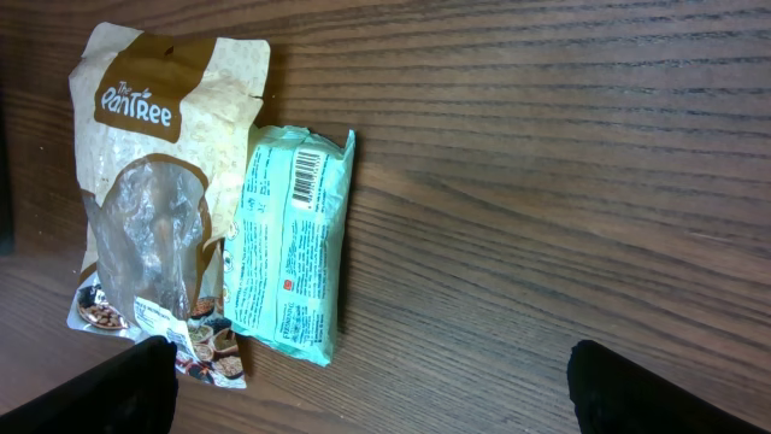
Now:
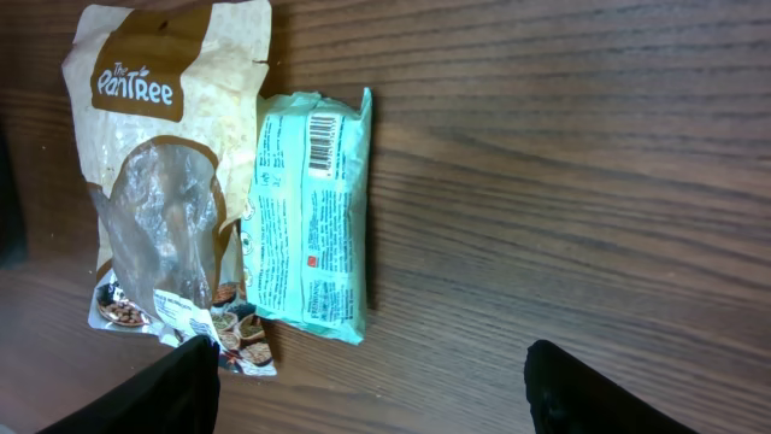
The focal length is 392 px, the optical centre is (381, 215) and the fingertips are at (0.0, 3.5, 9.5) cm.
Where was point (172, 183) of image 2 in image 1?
[163, 198]
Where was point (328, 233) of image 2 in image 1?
[304, 260]
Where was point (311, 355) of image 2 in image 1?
[282, 372]
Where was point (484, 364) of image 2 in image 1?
[442, 394]
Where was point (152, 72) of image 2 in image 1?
[154, 95]
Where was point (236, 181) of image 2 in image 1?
[223, 203]
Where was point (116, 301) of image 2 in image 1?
[96, 304]
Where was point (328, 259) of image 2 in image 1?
[302, 284]
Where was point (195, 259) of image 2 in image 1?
[178, 272]
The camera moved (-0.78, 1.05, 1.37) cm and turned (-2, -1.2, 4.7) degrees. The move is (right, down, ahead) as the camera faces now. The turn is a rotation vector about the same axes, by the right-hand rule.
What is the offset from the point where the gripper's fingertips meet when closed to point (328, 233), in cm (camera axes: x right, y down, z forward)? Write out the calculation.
Match in image 1: (304, 260)
Lens distortion: small
Corrected for the turn = (304, 260) rotated by (2, 1.2, -4.7) degrees = (316, 252)
Parallax in y = 252 - 233 = 19 px
Pixels from centre = 252 - 215 = 37 px
Depth = (focal length · move down - pixels from centre · move ahead) / parallax = (392 · 1.05 - 37 · 1.37) / 19 = (411.6 - 50.69) / 19 = 360.91 / 19 = 19.0 cm
Right of the camera = (x - centre x) · depth / focal length = (328 - 381) · 19.0 / 392 = -2.6 cm
Down from the camera = (y - centre y) · depth / focal length = (233 - 215) · 19.0 / 392 = 0.9 cm
Offset = (right, down, depth) - fingertips = (-2.6, 0.9, 19.0) - (0.0, 3.5, 9.5) = (-2.6, -2.6, 9.5) cm
Is that point where the fingertips would close? no
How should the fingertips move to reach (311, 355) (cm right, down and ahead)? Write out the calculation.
Match in image 1: (282, 372)
Lens distortion: small
Corrected for the turn = (282, 372) rotated by (2, 1.2, -4.7) degrees = (304, 363)
Parallax in y = 363 - 355 = 8 px, too small to triangulate
Estimated depth ≈ 24.9 cm
Right of the camera = (x - centre x) · depth / focal length = (311 - 381) · 24.9 / 392 = -4.4 cm
Down from the camera = (y - centre y) · depth / focal length = (355 - 215) · 24.9 / 392 = 8.9 cm
Offset = (right, down, depth) - fingertips = (-4.4, 8.9, 24.9) - (0.0, 3.5, 9.5) = (-4.4, 5.4, 15.4) cm
Is that point where the fingertips would close? no
